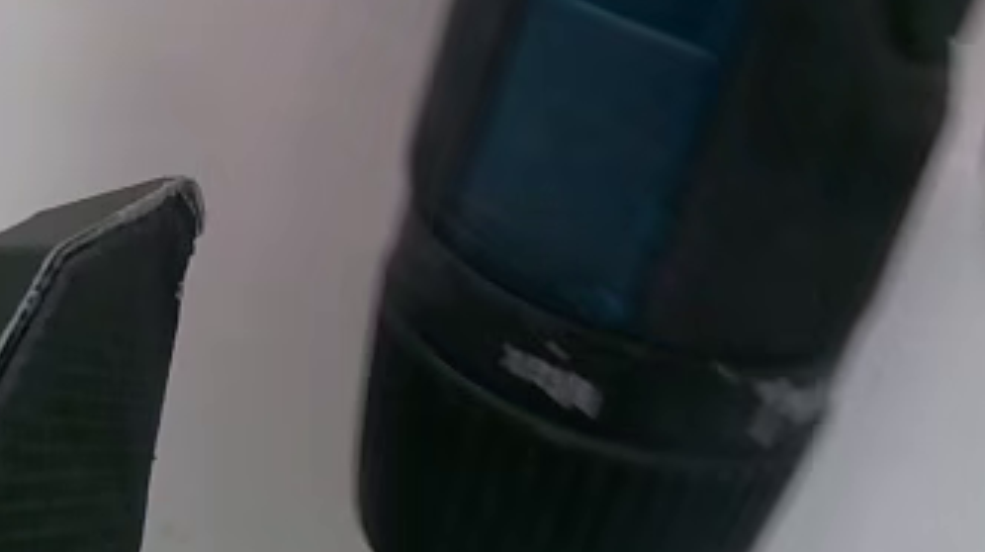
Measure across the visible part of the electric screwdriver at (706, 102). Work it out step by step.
Real size ≈ 4.0 cm
Edge pixels: (451, 6), (915, 181)
Size in the image = sqrt((915 - 451)^2 + (181 - 6)^2) = 496 px
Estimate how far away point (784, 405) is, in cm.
9.4
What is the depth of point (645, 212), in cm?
8.5
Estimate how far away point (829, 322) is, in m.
0.093
